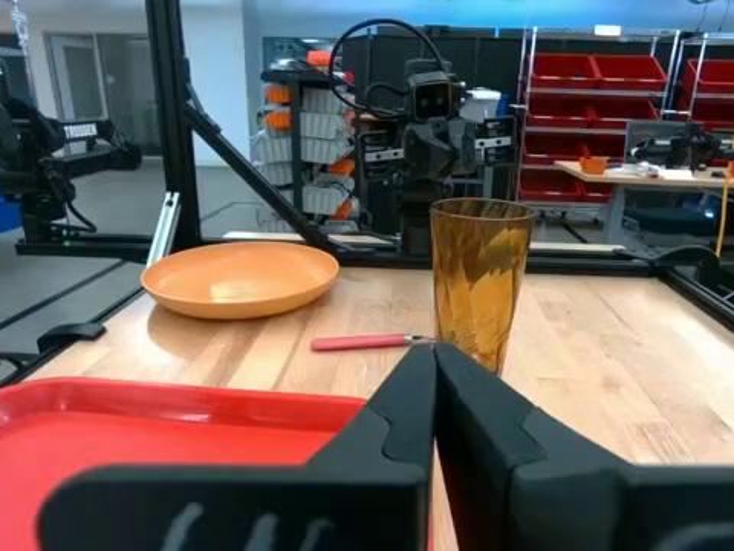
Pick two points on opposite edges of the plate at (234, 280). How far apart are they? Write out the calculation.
Physical size ≈ 22.6 cm
Opposite edges: (146, 287), (337, 274)
Apparent size = √((337 − 146)² + (287 − 274)²) = 191 px
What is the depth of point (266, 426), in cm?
37.3
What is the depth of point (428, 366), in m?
0.09
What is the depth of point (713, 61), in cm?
383.0
